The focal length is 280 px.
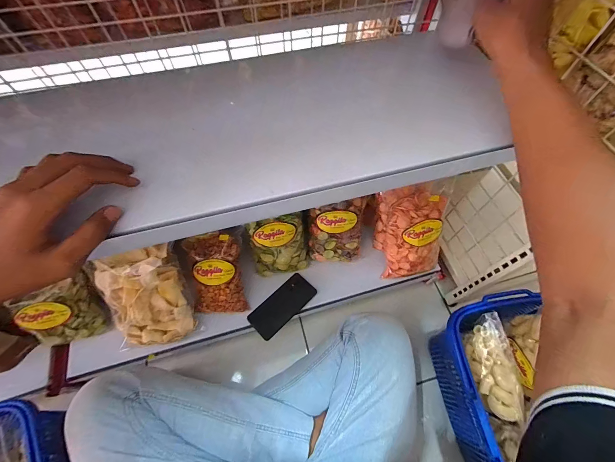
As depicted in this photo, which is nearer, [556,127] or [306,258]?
[556,127]

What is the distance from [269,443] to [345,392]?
175mm

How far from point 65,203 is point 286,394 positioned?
540mm

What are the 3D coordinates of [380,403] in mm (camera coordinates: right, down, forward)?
(138, 327, 526)

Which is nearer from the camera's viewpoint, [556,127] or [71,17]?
[556,127]

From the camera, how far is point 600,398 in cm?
19.0

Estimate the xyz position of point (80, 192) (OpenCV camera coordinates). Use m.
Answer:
(-0.216, -0.037, 0.264)

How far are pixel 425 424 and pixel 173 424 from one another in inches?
22.05

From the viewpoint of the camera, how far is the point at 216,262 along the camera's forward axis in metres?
0.597

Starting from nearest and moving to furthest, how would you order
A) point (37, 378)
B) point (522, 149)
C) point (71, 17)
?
1. point (522, 149)
2. point (71, 17)
3. point (37, 378)

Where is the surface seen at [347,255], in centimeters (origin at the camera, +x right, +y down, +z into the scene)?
(10.2, 6.1, 70.3)

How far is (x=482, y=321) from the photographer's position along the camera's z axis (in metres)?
0.541

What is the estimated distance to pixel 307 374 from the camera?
605mm

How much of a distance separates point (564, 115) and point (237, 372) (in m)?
0.746

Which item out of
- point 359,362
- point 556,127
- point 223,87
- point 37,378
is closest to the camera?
point 556,127

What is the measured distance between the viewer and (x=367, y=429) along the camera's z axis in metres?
0.509

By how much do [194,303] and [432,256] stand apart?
1.868 feet

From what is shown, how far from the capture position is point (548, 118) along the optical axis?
290 millimetres

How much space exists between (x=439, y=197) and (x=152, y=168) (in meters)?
0.678

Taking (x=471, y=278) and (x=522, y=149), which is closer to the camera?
(x=522, y=149)

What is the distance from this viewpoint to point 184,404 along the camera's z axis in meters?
0.493

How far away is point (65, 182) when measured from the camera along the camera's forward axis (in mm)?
254

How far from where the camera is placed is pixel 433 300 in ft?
2.661
